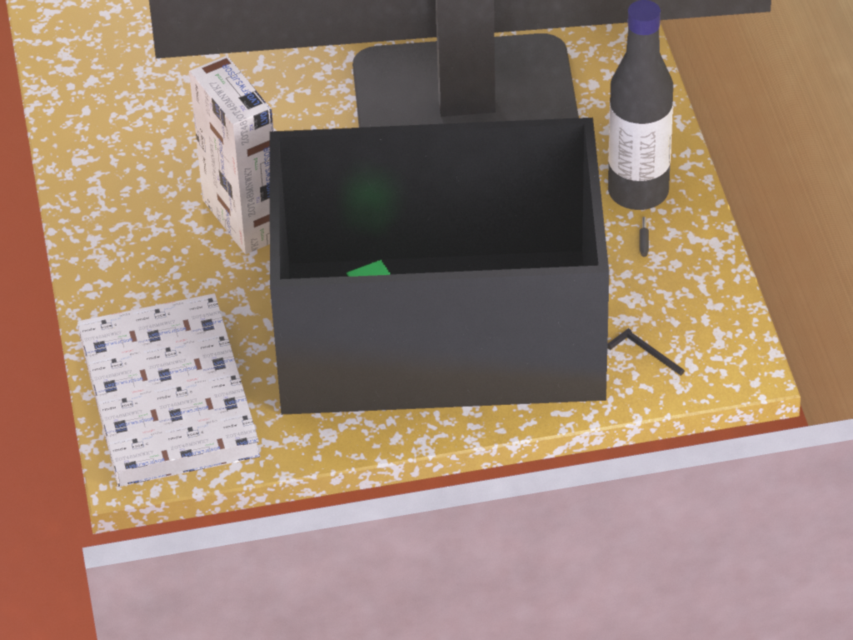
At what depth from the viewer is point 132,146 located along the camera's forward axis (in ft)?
10.469

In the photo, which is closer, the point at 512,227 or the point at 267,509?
the point at 512,227

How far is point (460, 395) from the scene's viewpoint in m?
2.930

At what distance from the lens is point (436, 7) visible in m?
3.117

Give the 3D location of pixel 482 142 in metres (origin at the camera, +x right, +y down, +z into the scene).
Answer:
(0.052, -0.164, 2.962)

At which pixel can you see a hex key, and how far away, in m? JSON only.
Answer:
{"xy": [645, 347], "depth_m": 2.979}

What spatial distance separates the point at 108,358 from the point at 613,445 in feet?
1.558

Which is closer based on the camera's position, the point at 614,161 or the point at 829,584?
the point at 829,584

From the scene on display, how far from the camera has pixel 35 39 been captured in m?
3.304

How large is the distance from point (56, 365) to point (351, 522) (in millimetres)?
1537

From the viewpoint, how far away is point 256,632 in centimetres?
244.5

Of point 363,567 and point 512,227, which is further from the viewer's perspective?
point 512,227

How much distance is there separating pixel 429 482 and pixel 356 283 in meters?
0.929

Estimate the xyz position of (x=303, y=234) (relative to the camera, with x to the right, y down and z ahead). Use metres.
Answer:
(-0.117, -0.081, 3.041)

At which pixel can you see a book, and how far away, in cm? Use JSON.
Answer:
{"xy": [167, 390], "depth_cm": 293.5}

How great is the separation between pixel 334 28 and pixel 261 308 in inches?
11.81

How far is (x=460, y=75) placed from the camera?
3156mm

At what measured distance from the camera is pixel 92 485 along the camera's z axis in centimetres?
288.7

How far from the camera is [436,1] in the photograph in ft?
10.141
